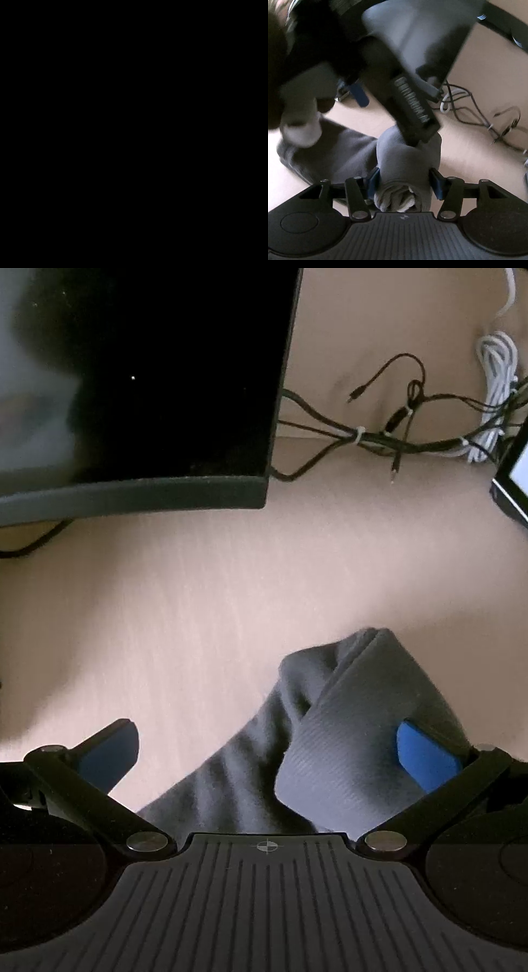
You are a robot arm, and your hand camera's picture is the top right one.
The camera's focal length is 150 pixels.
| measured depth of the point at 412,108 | 4.7 in |
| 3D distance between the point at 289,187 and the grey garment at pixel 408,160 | 8.3 in |
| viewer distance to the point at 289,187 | 7.3 in |
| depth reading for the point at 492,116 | 16.5 in |
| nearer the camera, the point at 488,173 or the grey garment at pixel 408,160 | the grey garment at pixel 408,160 |
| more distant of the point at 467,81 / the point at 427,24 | the point at 467,81 |
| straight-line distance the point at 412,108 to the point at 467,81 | 15.6 in |
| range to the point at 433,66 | 11.0 in |
